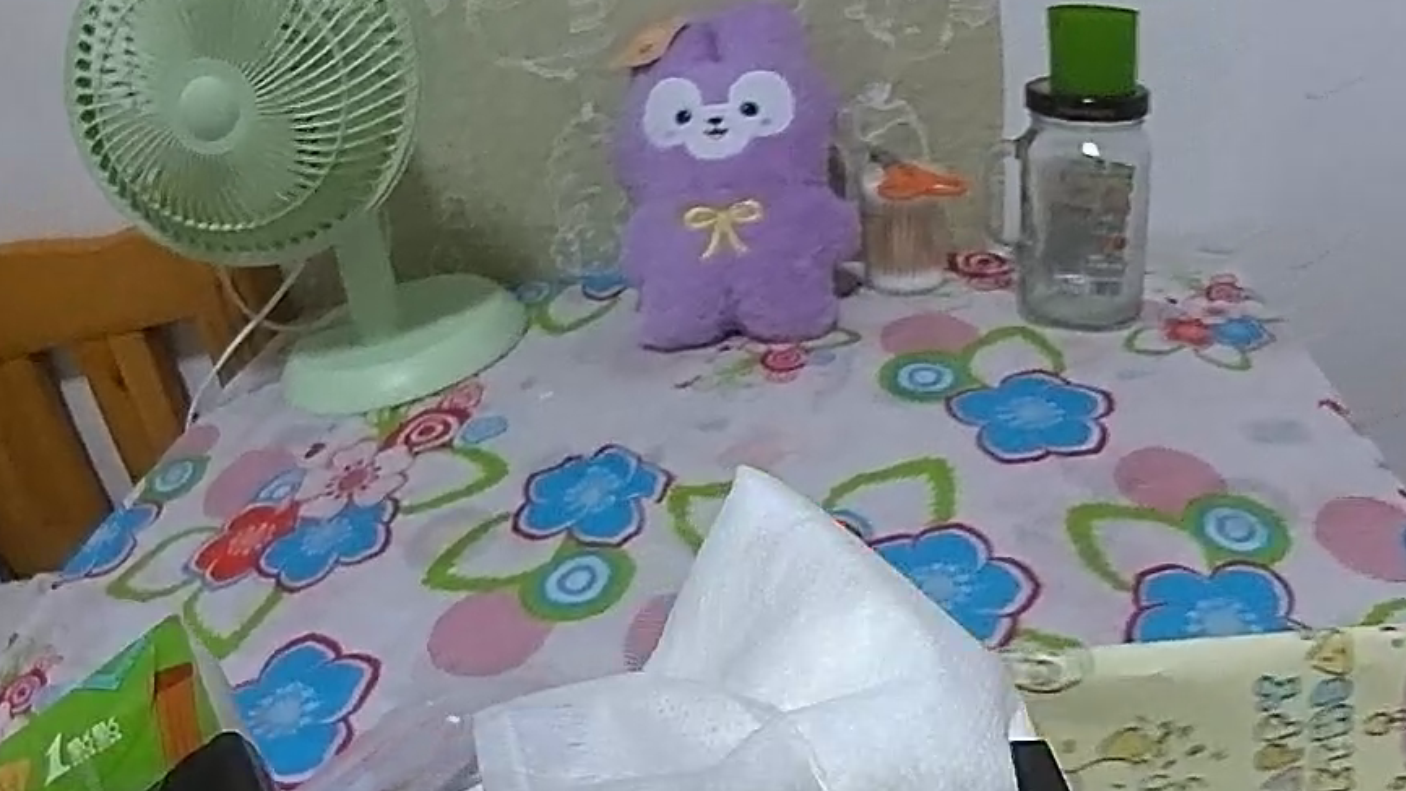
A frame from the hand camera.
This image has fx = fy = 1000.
Which side of the green desk fan do I nudge, left or right, so it ends up farther from the middle of the image? Format: JSON
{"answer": "right"}
If you widened the canvas to add room next to the purple plush toy on the side away from the green desk fan, which edge would you extend, left or right? Format: JSON
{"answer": "right"}
